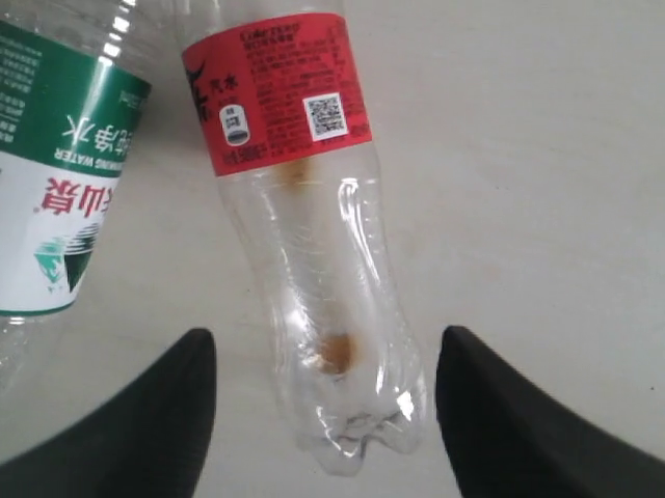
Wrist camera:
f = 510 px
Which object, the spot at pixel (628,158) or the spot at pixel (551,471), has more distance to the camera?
the spot at pixel (628,158)
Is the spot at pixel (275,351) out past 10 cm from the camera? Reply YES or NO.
YES
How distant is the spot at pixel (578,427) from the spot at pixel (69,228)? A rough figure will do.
17 cm
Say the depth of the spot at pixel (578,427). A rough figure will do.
8 cm
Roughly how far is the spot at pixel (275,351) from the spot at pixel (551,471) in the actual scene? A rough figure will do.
19 cm
